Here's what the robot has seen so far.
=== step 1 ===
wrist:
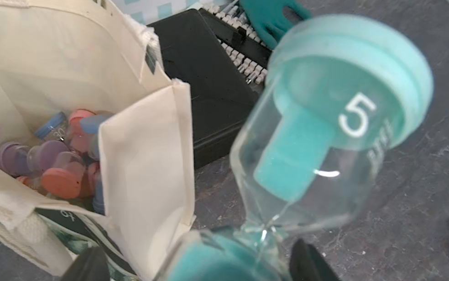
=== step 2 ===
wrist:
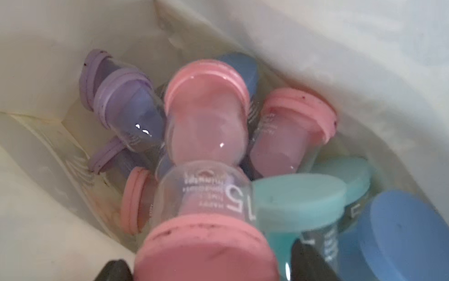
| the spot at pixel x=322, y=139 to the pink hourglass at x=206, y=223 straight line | 11 cm. |
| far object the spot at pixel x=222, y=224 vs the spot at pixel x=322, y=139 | The spot at pixel x=322, y=139. |
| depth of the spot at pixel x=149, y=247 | 8 cm. |
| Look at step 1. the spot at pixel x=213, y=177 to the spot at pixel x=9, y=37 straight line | 30 cm. |
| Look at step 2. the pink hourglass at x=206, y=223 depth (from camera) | 8 cm. |
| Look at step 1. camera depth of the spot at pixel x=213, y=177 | 47 cm. |
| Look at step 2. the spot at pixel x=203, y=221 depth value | 8 cm. |
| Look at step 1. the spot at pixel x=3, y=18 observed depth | 27 cm. |
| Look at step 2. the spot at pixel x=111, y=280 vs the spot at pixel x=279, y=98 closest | The spot at pixel x=111, y=280. |
